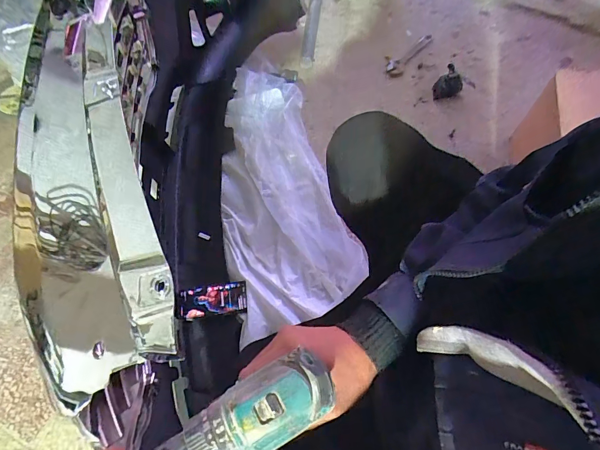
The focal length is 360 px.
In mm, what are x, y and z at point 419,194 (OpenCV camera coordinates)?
(178, -46, 548)

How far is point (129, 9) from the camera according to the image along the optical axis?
31.43 inches

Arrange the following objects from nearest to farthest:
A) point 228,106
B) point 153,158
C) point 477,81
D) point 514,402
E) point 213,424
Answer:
point 514,402 < point 213,424 < point 153,158 < point 228,106 < point 477,81

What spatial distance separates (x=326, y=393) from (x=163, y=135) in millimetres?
853

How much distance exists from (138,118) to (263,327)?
52.4cm

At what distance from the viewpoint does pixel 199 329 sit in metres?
0.81

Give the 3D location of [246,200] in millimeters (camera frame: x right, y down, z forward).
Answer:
(-143, -66, 965)

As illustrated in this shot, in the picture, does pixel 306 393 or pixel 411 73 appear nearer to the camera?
pixel 306 393

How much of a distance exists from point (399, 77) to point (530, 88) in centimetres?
44.8

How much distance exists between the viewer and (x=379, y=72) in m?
1.25

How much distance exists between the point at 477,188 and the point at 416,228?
6.40 inches

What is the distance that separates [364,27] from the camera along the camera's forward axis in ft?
4.54

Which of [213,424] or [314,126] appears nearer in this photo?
[213,424]

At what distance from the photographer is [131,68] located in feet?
2.54

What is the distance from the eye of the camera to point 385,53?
49.81 inches

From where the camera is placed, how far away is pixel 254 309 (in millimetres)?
822

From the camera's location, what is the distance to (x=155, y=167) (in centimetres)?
92.8

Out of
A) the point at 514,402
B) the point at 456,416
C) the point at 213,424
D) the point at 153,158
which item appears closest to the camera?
the point at 514,402

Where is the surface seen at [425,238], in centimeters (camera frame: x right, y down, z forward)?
(13.4, 1.4, 38.9)

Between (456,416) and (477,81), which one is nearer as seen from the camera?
(456,416)

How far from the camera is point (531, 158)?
37.8cm

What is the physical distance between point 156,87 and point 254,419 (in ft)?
3.06

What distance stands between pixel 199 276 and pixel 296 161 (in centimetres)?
40.9
